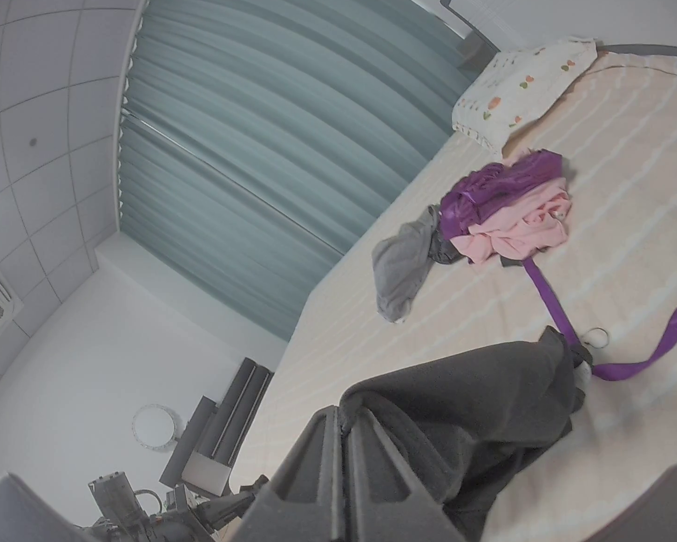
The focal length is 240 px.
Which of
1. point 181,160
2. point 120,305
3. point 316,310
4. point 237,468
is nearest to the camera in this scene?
point 237,468

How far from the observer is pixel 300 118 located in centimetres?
145.3

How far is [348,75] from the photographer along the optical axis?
1233 millimetres

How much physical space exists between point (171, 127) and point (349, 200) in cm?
165.4

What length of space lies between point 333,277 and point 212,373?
221.9 cm

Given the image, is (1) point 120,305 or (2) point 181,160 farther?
(1) point 120,305

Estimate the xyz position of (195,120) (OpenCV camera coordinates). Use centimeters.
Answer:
(-111.3, -120.0, 155.3)

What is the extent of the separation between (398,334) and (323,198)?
1.440 meters

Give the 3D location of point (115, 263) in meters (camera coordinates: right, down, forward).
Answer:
(-2.728, -0.136, 2.294)

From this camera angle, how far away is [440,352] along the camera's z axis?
1.290 ft

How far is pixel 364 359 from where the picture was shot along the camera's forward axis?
603 mm

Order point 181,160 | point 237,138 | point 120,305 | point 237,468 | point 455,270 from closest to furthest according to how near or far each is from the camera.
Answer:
point 455,270, point 237,468, point 237,138, point 181,160, point 120,305

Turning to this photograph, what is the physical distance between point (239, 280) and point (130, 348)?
63.91 inches

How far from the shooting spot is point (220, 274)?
100.86 inches

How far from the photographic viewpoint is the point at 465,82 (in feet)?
3.752

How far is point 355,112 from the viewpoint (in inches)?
53.80

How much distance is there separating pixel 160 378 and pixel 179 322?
703 millimetres

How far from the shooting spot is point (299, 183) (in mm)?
1744

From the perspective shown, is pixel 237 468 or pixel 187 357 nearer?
pixel 237 468

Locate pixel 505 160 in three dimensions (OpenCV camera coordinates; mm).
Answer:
(413, -279, 500)

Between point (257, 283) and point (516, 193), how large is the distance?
2459mm

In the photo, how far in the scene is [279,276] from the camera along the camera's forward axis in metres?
2.367

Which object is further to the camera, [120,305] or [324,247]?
[120,305]
